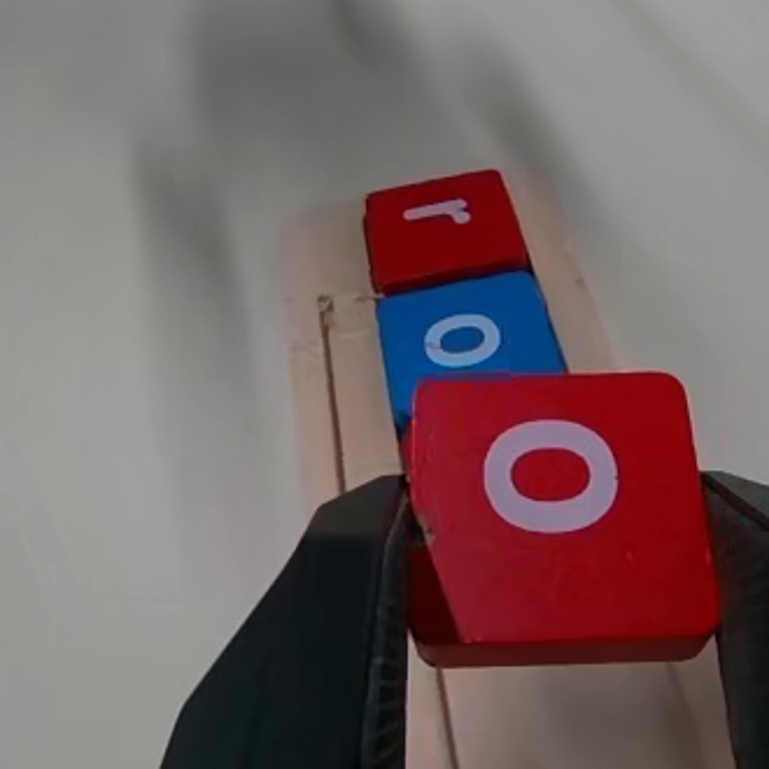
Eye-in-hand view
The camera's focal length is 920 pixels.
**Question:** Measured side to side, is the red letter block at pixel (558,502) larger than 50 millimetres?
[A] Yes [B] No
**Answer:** B

